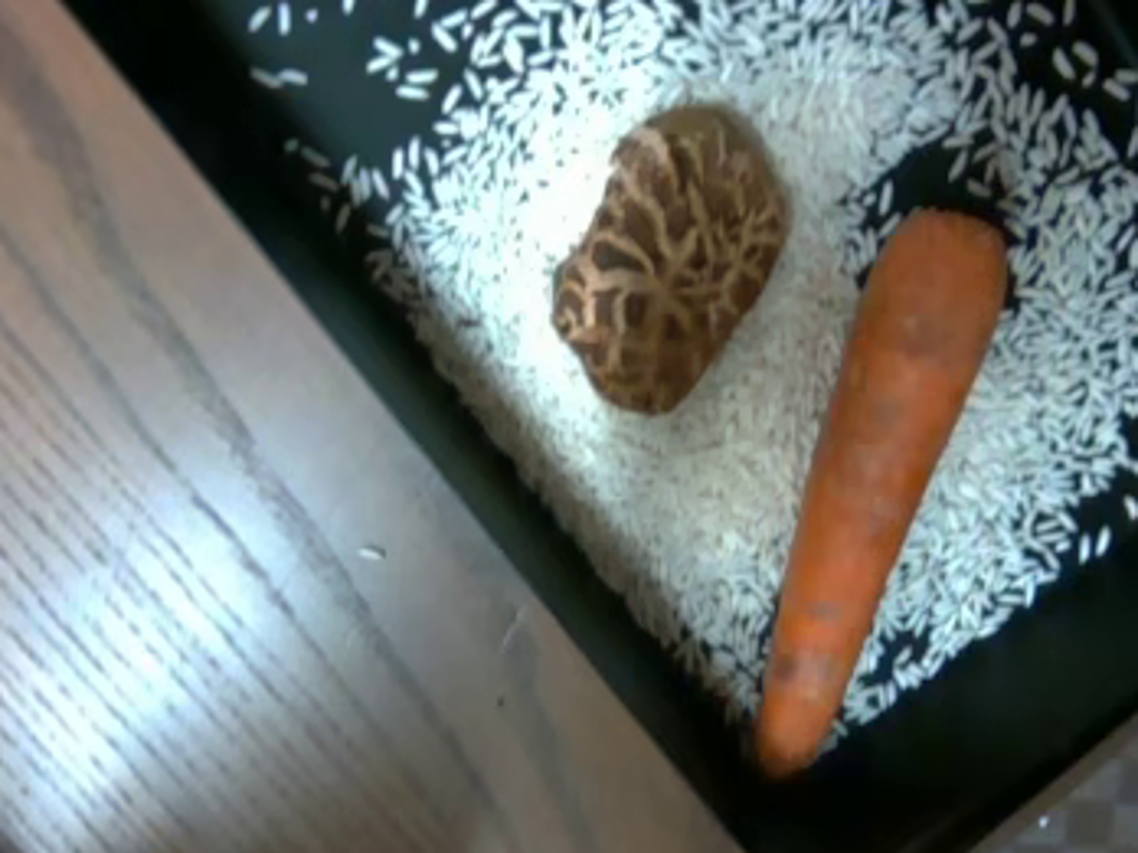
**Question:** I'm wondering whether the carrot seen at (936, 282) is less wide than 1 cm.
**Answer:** no

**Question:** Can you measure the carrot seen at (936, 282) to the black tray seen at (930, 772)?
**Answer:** roughly 11.8 cm

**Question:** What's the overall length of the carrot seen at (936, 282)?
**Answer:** roughly 13.0 cm

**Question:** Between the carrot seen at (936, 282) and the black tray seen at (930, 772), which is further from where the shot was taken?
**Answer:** the black tray

